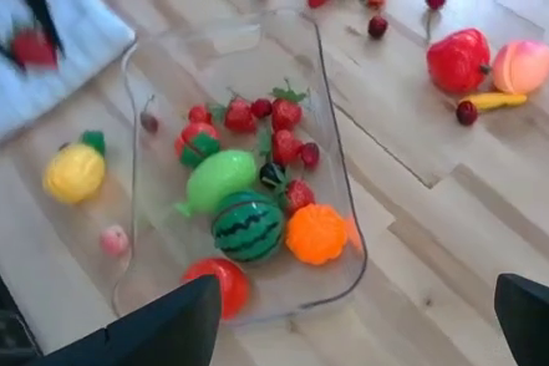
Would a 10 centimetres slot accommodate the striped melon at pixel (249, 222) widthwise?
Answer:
yes
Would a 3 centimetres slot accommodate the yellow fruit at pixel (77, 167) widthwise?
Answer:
no
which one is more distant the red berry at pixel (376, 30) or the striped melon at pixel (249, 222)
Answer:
the red berry
